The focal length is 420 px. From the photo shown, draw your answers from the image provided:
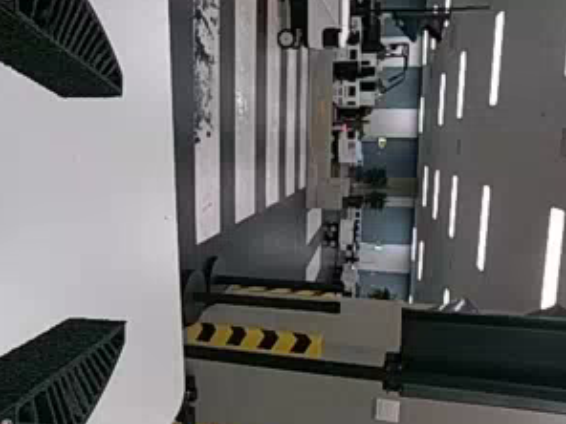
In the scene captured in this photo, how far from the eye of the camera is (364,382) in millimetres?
2257

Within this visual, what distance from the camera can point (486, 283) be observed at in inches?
228.74

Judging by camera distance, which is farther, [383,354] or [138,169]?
[383,354]

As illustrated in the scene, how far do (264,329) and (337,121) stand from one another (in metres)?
7.538

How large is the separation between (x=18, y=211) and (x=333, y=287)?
2.461 m

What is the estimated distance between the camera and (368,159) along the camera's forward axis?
1267.4cm

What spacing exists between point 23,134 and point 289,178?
4.891 m

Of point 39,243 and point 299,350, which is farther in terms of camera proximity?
point 299,350

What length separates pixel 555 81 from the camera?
3.895m

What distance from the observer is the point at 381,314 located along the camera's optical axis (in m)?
2.732

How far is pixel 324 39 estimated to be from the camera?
13.863 ft

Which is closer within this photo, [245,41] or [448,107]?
[245,41]

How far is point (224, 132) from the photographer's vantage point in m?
2.906

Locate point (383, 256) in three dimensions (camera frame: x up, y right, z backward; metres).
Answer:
(-1.377, 3.070, -12.798)

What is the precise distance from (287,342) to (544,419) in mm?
1331

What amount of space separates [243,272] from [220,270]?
0.598 meters

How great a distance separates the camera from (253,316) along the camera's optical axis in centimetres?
257.6

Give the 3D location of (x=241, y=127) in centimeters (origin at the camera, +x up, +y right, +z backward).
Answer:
(67.6, -32.7, -328.5)

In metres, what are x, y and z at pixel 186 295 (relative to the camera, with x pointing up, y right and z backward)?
(-0.472, -0.548, -2.354)

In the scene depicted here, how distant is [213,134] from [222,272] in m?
0.979

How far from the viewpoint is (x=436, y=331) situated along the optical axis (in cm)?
151.1

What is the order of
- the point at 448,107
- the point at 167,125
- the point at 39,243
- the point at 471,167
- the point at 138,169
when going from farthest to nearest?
the point at 448,107 > the point at 471,167 > the point at 167,125 > the point at 138,169 > the point at 39,243

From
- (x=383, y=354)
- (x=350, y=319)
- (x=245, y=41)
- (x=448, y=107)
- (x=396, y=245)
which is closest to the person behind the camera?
(x=383, y=354)
